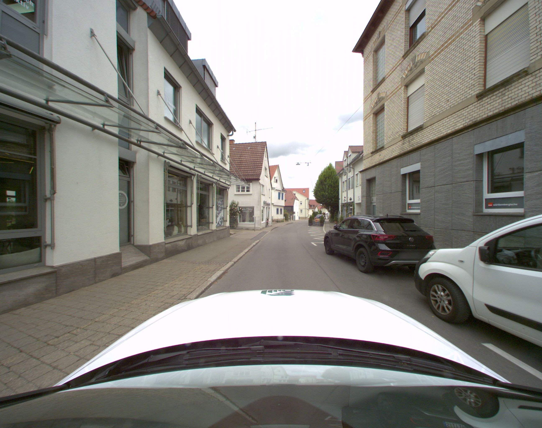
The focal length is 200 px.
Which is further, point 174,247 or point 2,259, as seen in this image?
point 174,247

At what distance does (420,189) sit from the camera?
765 centimetres

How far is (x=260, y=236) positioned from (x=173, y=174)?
825 centimetres

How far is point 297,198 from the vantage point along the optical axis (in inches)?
2306

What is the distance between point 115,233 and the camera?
475 cm

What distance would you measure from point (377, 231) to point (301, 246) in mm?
4918

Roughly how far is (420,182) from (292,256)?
558cm

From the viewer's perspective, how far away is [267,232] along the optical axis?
18.1 metres

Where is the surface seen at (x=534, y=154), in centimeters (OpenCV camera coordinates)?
(571, -126, 446)

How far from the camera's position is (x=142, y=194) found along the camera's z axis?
596cm

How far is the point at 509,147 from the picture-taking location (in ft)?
18.3

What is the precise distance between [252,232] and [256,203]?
11.8 feet

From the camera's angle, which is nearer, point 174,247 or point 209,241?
point 174,247

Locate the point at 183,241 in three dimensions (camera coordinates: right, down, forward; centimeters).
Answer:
(-349, 109, 772)

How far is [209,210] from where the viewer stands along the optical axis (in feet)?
35.7

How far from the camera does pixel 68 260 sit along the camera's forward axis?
3.77m

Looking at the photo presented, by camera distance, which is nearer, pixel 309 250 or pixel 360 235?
pixel 360 235

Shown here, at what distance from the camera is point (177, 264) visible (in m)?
6.14

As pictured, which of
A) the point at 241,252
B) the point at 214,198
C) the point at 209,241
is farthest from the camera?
the point at 214,198

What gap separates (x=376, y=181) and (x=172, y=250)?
10063mm

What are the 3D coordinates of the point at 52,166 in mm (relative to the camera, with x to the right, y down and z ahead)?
(-3946, -809, 3601)

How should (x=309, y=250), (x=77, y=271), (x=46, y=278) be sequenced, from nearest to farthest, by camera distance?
(x=46, y=278) → (x=77, y=271) → (x=309, y=250)

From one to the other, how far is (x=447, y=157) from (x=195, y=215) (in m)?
9.50
